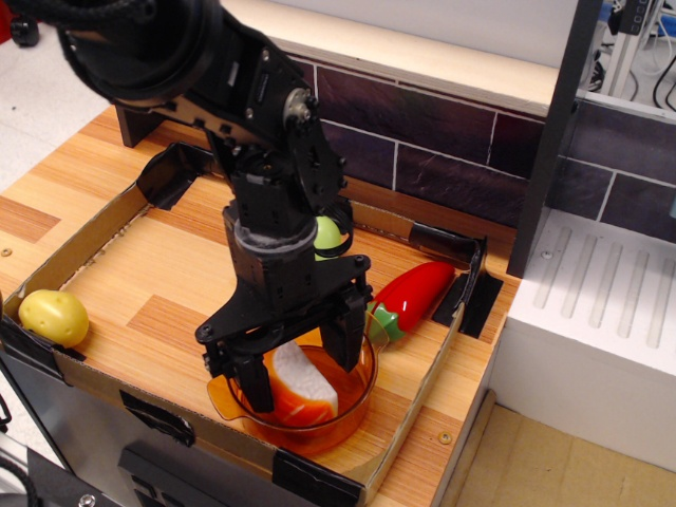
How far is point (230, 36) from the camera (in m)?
0.218
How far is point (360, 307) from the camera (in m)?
0.351
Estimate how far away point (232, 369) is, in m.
0.328
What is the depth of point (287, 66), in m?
0.248
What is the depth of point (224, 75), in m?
0.220
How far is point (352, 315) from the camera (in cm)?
35.0
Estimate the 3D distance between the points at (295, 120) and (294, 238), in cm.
6.1
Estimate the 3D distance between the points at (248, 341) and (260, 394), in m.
0.030
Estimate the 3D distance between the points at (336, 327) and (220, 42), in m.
0.210
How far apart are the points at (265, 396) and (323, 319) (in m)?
0.052
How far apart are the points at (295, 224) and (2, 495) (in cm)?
16.3
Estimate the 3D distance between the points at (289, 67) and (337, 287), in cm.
12.9
